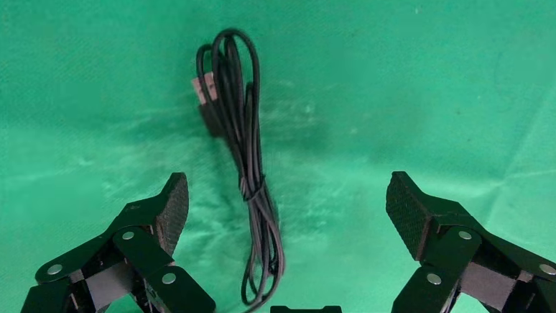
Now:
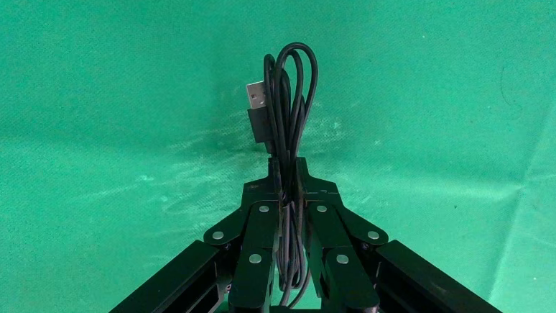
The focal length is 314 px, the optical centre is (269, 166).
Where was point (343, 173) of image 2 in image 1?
[313, 163]
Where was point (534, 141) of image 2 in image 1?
[521, 136]
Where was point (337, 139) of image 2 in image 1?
[309, 125]
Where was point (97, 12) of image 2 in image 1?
out of view
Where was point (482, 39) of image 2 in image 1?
[481, 18]
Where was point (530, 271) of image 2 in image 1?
hidden
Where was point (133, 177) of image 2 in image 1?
[68, 160]
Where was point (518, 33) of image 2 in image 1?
[521, 14]
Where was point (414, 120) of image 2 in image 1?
[396, 108]
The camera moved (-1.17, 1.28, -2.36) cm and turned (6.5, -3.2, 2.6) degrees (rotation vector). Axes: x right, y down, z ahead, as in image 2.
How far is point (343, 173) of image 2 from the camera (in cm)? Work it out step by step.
In image 1: (313, 163)
Lens distortion: small
With the camera's turn undone = (313, 163) rotated by (-6.5, 3.2, -2.6) degrees = (332, 196)
Disparity in y = 196 - 173 = 23 px
Pixels from centre = 196 - 166 = 30 px
Depth = (focal length * move down - pixels from centre * move ahead) / disparity = (314 * 1.28 - 30 * (-2.36)) / 23 = (401.92 - (-70.8)) / 23 = 472.72 / 23 = 20.6 cm
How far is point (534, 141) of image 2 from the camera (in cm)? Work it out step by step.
In image 1: (521, 136)
Lens distortion: small
With the camera's turn undone = (521, 136) rotated by (-6.5, 3.2, -2.6) degrees = (548, 159)
Disparity in y = 159 - 141 = 18 px
Pixels from centre = 159 - 166 = -7 px
Depth = (focal length * move down - pixels from centre * move ahead) / disparity = (314 * 1.28 - (-7) * (-2.36)) / 18 = (401.92 - 16.52) / 18 = 385.4 / 18 = 21.4 cm
